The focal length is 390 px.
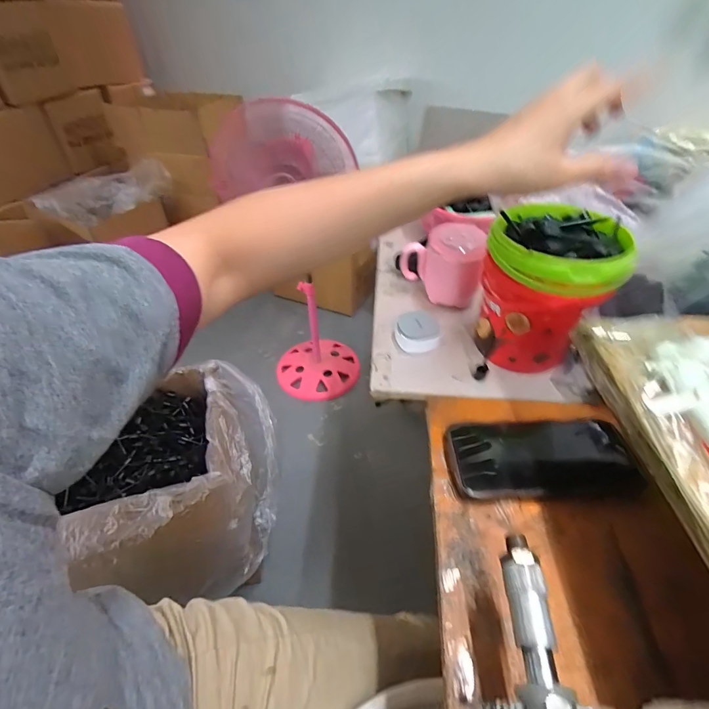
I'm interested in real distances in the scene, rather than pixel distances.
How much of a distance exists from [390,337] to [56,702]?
16.01 inches

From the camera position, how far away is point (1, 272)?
0.571ft

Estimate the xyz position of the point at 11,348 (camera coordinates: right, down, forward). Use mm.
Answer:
(-143, -3, 161)

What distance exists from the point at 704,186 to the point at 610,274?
203mm

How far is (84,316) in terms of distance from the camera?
189 millimetres

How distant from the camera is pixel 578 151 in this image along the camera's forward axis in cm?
31.4

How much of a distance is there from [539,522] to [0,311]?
1.253ft

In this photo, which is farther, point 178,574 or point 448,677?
point 178,574

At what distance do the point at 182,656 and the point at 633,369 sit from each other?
1.451 feet

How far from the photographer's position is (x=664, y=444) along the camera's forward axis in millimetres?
228

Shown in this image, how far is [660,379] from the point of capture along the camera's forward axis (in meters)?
0.253

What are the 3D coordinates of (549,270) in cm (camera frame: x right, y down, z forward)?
(17.9, -7.7, 35.4)

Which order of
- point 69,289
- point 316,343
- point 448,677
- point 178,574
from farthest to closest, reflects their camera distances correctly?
point 316,343 → point 178,574 → point 448,677 → point 69,289

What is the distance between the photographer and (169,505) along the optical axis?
590mm

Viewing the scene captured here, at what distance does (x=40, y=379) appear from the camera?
17.1 centimetres

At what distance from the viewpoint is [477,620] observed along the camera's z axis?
0.279m

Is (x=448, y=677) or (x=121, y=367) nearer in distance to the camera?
(x=121, y=367)

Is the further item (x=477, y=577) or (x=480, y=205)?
(x=480, y=205)

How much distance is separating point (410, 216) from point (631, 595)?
0.331 metres

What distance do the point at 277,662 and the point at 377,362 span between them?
1.055ft

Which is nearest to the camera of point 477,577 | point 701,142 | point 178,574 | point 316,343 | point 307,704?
point 477,577

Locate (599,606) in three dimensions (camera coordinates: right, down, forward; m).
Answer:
(0.181, 0.185, 0.284)

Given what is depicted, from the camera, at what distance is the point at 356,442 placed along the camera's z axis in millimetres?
1226
